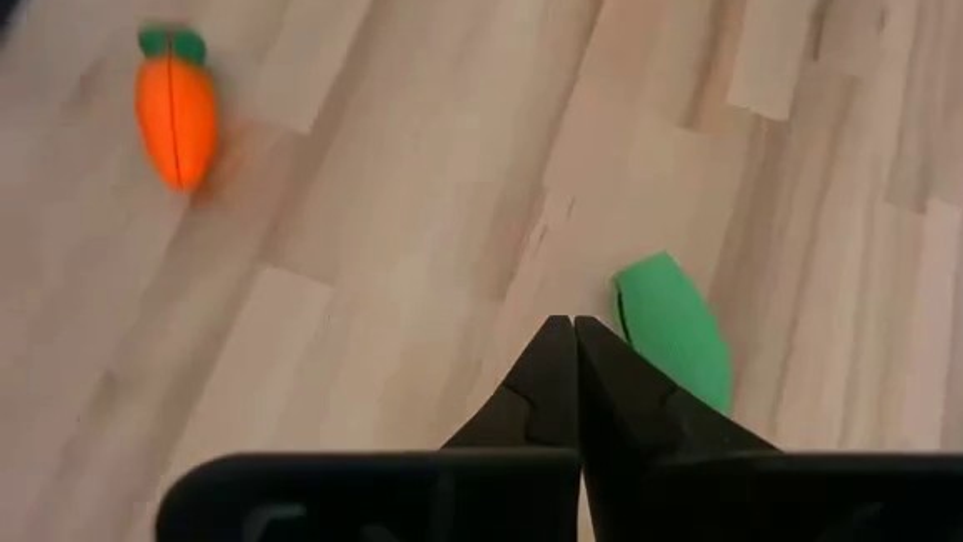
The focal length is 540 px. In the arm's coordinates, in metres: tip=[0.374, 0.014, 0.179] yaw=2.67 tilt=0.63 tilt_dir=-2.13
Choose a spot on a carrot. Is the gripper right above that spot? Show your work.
Carrot: pixel (175, 90)
Going straight down, the gripper lands at: (526, 374)
Gap right in the image ≈ -0.186 m
Gap up in the image ≈ 0.140 m
Image right, in the arm's axes = (cos(yaw), sin(yaw)) = (cos(2.67), sin(2.67)) = (-0.891, 0.454)
Image up, in the arm's axes = (-sin(yaw), cos(yaw)) = (-0.454, -0.891)
Move = gap right × image right + gap up × image up = -0.186 × (-0.891, 0.454) + 0.140 × (-0.454, -0.891) = (0.102, -0.209) m
Target = tip + move = (0.374, 0.014) + (0.102, -0.209) = (0.476, -0.195) m
Distance to move = √(0.102² + (-0.209)²) = 0.233 m
Lined up (within 0.02 m)? 0.233 ≥ 0.02, so no
